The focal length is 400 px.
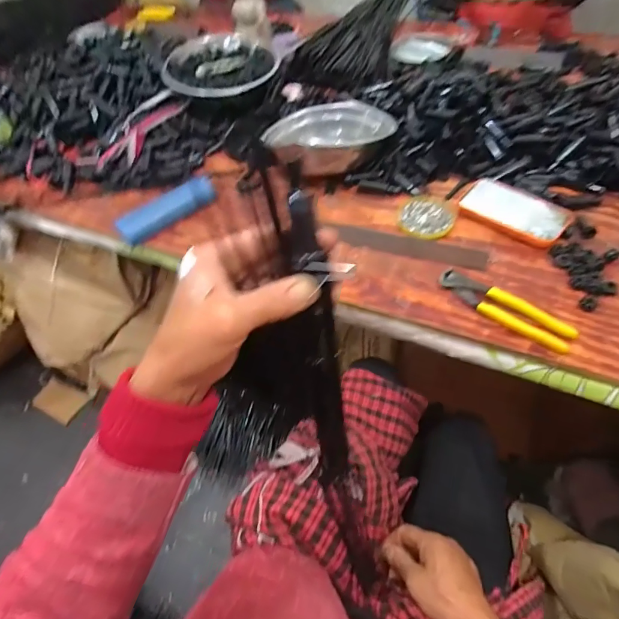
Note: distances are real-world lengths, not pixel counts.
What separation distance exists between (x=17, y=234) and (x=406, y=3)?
1.192 meters

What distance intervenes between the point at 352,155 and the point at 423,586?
0.597 m

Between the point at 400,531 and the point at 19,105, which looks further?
the point at 19,105

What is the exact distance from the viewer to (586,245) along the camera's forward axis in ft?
1.817

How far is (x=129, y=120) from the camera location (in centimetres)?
78.8

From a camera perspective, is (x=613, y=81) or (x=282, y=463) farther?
(x=613, y=81)

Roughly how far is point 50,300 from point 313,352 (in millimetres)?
692

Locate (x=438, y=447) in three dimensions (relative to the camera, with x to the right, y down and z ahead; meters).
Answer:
(0.198, 0.211, 0.618)

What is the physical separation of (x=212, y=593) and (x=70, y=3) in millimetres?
1786

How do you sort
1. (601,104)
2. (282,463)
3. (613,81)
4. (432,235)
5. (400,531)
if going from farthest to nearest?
(613,81)
(601,104)
(432,235)
(282,463)
(400,531)

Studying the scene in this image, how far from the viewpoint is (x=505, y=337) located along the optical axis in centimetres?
48.9

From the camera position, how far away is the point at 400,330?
0.537 meters

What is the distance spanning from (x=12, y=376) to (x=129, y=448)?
154.0 cm

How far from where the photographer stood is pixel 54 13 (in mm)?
1310

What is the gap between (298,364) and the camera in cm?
118.1

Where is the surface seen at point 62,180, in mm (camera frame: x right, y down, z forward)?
(-453, -236, 737)

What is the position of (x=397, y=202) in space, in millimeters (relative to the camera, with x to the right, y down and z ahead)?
(141, -171, 643)

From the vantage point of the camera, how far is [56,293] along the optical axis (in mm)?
977

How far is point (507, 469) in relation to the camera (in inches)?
42.65

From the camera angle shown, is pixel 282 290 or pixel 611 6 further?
pixel 611 6

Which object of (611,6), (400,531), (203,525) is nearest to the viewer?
(400,531)

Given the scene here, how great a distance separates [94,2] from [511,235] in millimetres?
1805

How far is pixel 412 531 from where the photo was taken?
46.8cm
